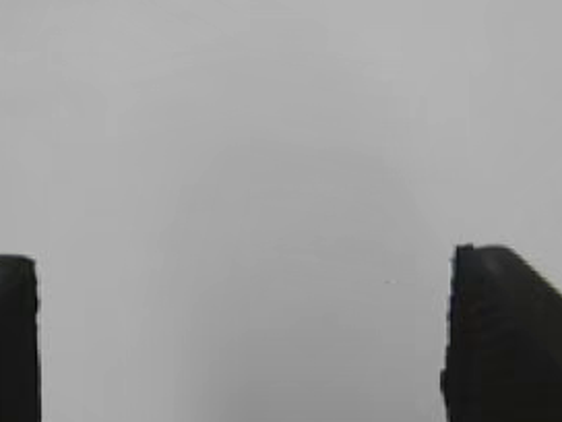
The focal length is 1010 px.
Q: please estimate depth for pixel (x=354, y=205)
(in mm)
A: About 384 millimetres.
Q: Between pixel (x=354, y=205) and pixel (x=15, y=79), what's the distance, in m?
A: About 0.15 metres.
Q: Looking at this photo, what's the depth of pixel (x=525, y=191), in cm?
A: About 39 centimetres.
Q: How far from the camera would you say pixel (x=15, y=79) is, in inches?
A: About 16 inches.
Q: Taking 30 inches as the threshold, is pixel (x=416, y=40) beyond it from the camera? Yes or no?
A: No.
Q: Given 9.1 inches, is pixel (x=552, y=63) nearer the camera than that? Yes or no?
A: No.
